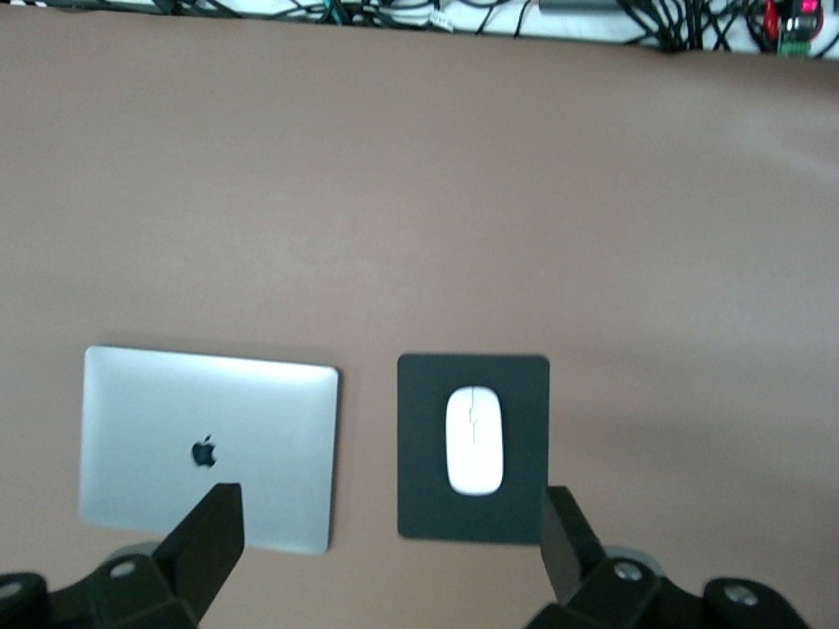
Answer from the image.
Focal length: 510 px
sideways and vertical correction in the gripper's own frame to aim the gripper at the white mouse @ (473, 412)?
Right by 6.2 centimetres, down by 6.6 centimetres.
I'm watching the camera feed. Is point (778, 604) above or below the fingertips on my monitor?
Below.
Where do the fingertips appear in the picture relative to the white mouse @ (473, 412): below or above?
Below.
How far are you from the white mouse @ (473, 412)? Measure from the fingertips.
37.4 centimetres.
